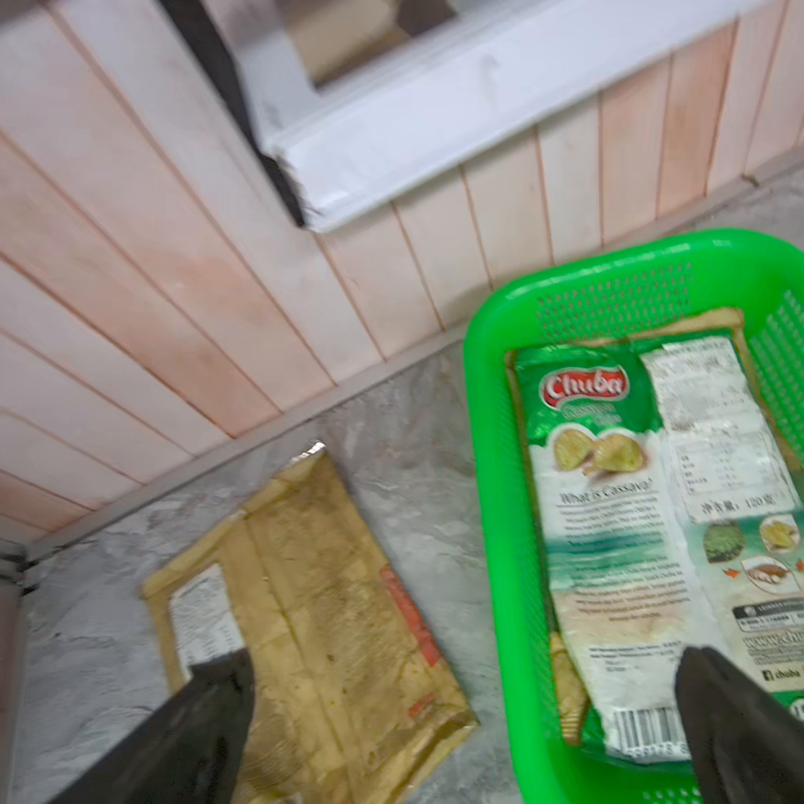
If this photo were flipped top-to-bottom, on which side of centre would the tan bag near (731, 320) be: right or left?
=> Right.
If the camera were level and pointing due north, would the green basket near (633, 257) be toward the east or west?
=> East.
